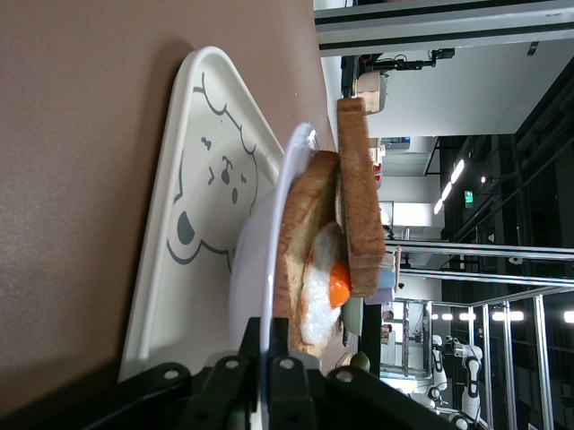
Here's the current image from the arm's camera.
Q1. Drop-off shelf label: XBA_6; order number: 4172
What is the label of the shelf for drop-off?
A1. XBA_6

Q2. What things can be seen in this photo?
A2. toast slices, egg, white dish, cartoon-face tray, robot arms

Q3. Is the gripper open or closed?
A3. closed on a dish's rim

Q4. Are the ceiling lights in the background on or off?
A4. on

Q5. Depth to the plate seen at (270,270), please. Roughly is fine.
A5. 14 centimetres

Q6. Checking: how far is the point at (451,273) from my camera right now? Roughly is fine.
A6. 192 centimetres

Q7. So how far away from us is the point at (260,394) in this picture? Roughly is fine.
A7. 13 centimetres

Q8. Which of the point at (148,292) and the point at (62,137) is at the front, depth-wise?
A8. the point at (62,137)

